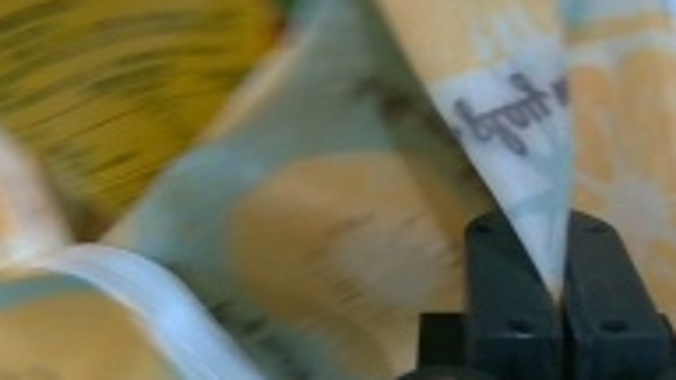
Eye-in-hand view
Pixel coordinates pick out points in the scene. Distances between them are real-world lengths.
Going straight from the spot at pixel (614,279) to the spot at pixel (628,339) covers 0.012 metres.
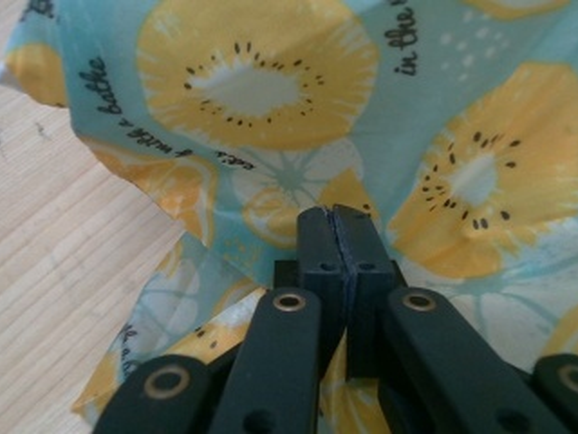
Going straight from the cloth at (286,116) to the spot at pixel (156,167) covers 0.039 metres.
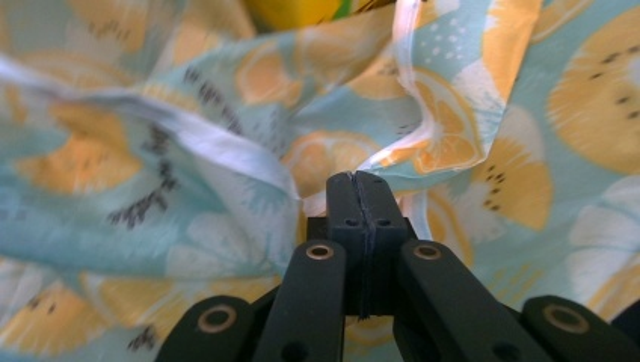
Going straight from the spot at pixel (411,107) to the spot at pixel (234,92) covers 0.064 metres.
